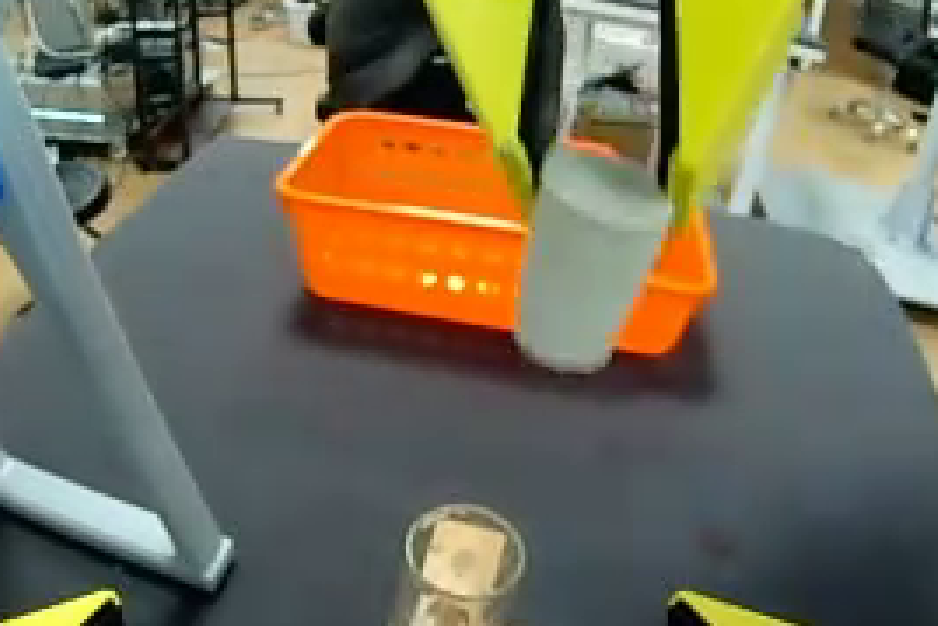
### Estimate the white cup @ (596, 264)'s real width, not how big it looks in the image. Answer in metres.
It's about 0.017 m across.

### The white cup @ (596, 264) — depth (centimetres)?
I'd say 9.2 cm.

